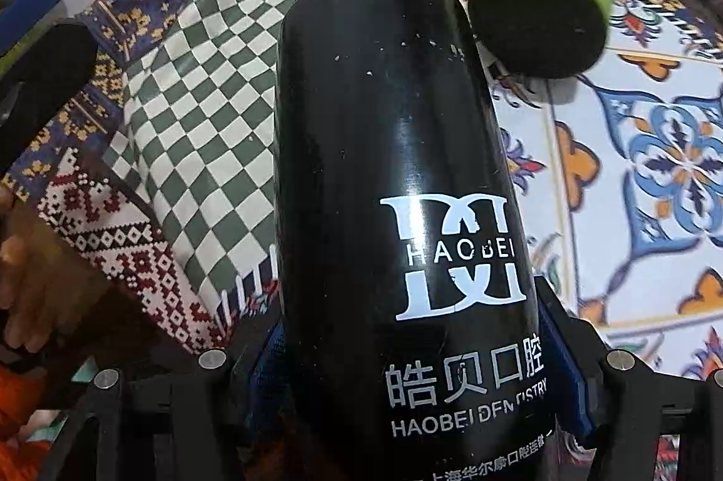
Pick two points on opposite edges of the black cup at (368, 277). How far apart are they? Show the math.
Real size ≈ 5.3 cm
Edges: (282, 290), (527, 255)
Apparent size = √((527 - 282)² + (290 - 255)²) = 247 px
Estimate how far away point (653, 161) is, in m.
0.16
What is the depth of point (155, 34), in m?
0.22
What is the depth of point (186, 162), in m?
0.17
